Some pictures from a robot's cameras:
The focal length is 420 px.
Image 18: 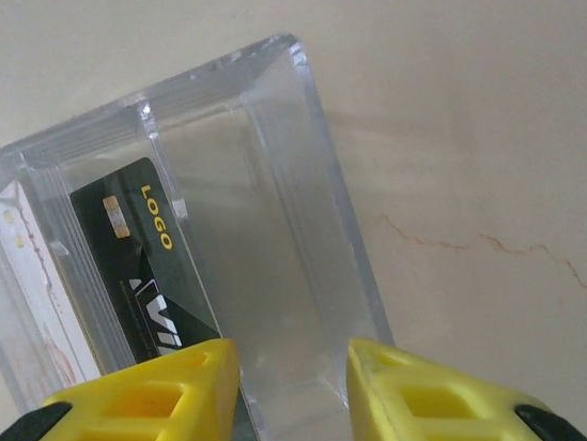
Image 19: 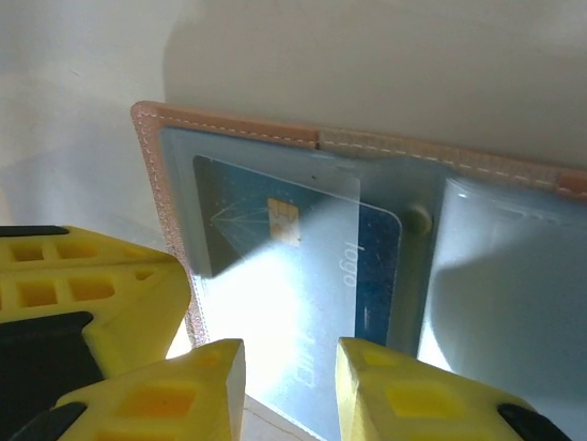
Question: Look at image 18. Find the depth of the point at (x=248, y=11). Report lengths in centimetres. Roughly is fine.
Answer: 13

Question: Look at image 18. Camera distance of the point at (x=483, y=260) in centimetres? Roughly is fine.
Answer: 15

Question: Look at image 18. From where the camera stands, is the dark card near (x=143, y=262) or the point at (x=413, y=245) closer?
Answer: dark card near (x=143, y=262)

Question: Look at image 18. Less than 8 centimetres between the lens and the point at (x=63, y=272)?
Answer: nope

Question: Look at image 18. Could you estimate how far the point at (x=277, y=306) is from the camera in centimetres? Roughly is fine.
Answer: 15

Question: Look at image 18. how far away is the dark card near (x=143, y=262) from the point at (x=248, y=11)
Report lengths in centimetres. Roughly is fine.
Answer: 9

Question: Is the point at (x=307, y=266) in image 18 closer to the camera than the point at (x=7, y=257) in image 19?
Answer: nope

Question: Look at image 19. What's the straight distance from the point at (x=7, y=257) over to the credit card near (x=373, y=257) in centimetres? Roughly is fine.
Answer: 9

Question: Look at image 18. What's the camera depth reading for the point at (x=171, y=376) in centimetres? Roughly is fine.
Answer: 7

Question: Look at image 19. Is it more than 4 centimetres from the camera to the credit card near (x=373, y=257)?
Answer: yep

